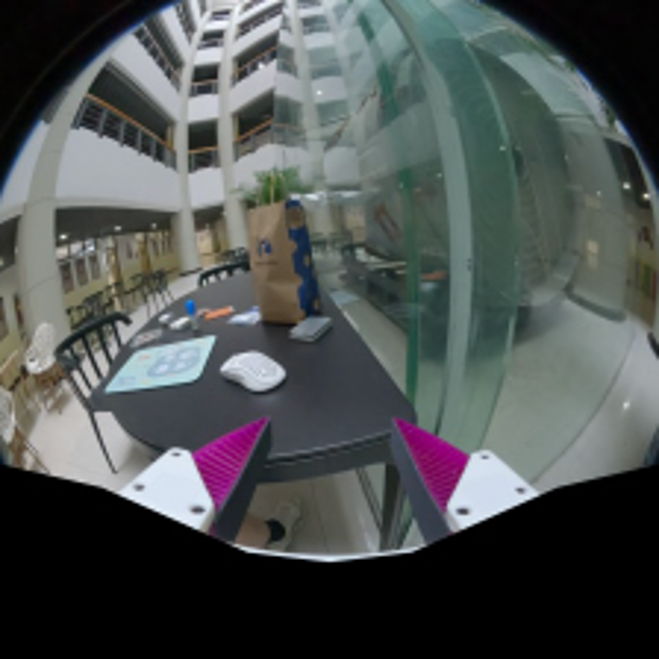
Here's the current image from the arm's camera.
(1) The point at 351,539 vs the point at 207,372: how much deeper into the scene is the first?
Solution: approx. 30.7 centimetres
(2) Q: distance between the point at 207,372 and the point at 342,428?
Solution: approx. 29.7 centimetres
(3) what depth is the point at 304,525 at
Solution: approx. 83.9 centimetres
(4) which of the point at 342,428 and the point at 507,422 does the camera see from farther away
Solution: the point at 507,422
